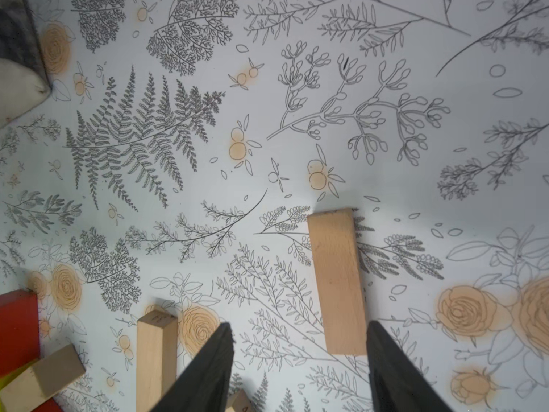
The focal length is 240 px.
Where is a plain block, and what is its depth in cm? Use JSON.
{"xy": [332, 228], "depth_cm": 13.6}
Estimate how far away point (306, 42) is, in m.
0.148
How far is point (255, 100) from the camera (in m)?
0.159
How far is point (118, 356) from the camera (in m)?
0.213
